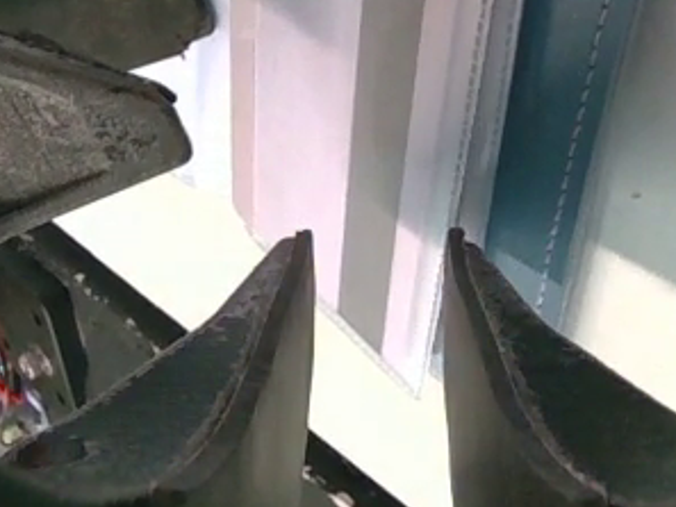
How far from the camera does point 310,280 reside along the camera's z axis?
0.443ft

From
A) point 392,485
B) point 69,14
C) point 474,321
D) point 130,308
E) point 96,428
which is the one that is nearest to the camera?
point 96,428

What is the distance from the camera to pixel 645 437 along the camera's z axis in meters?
0.078

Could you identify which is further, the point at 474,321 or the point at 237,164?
the point at 237,164

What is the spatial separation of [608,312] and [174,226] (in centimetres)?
13.8

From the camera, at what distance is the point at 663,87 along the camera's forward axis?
127mm

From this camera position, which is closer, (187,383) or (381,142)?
(187,383)

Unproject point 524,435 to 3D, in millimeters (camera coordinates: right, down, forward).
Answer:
(15, 14, 79)

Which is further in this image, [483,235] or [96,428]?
[483,235]

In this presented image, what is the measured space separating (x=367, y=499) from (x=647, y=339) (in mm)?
120

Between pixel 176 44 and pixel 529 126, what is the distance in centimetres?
7.8

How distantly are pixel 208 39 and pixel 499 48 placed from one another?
7.5 cm

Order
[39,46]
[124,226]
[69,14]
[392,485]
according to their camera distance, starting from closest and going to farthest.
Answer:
[39,46] → [69,14] → [392,485] → [124,226]

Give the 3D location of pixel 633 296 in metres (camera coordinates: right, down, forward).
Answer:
(0.046, 0.006, 0.151)

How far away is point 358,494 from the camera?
0.257 m

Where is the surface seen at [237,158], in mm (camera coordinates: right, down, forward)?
(-20, -20, 199)

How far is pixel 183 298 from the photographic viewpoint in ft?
0.922

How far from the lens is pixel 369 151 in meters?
0.162

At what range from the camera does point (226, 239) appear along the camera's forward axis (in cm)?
24.4

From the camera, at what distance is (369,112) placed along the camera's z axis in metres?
0.158

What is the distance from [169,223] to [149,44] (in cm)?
8.4

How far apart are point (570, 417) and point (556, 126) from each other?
0.213ft

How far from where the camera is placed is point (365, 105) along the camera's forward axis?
0.158 metres
